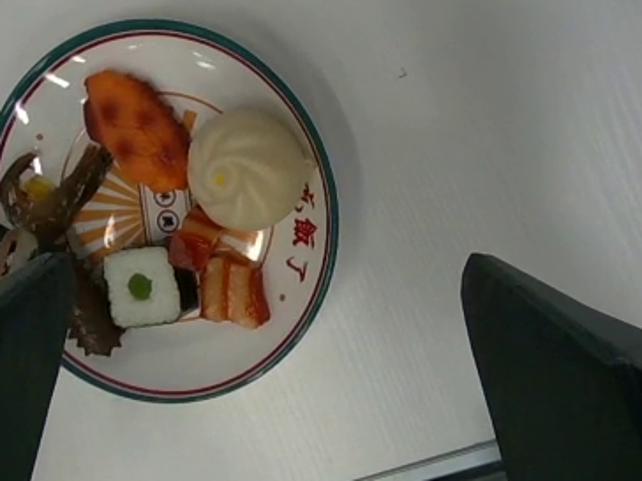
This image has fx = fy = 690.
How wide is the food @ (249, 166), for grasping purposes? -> 0.054 m
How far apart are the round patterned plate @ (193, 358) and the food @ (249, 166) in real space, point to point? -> 0.118 m
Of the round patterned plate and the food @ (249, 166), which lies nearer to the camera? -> The food
